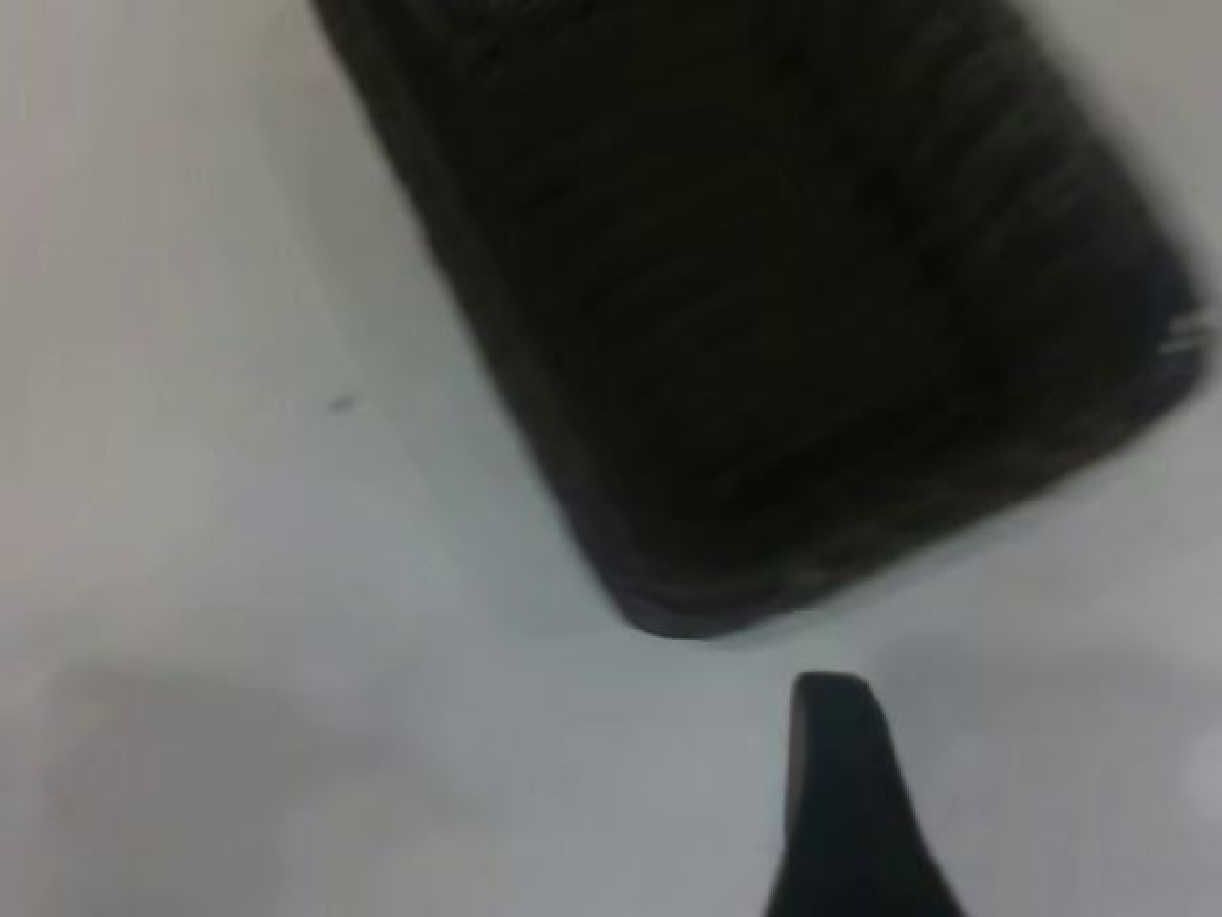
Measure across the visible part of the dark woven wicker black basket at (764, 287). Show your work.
Actual span ≈ 19.4 cm
Opposite edges: (478, 343), (1053, 63)
Span in the image = √((1053 - 478)² + (343 - 63)²) = 640 px
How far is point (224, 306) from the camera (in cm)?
49.1
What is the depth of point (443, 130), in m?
0.417
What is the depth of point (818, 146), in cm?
44.8
